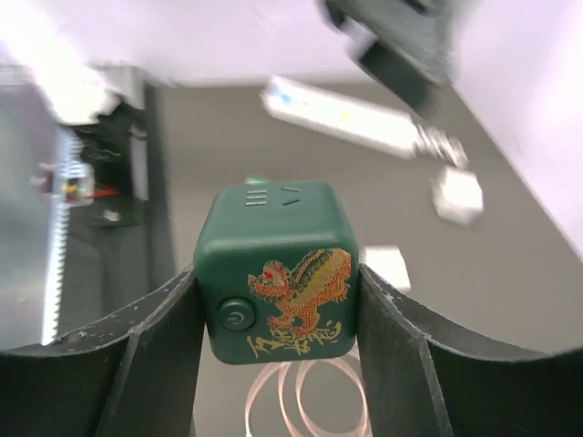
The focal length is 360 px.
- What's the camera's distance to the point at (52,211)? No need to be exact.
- 53 cm
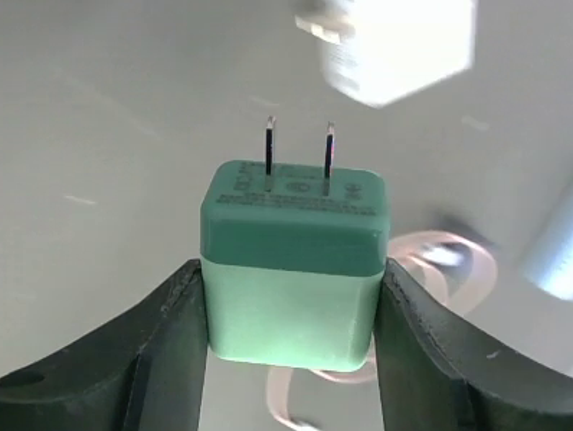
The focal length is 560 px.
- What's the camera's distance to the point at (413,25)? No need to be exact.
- 24 cm
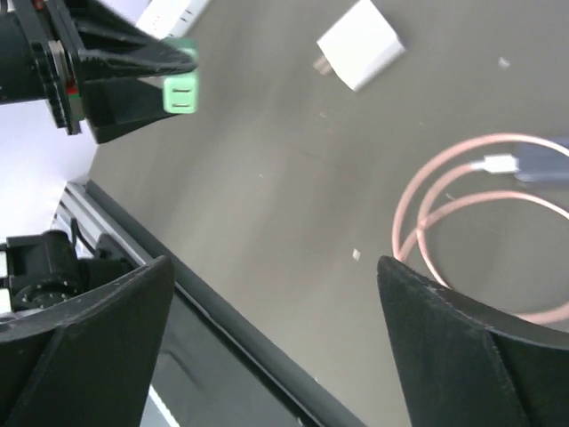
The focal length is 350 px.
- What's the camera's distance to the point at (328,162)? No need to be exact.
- 34 cm
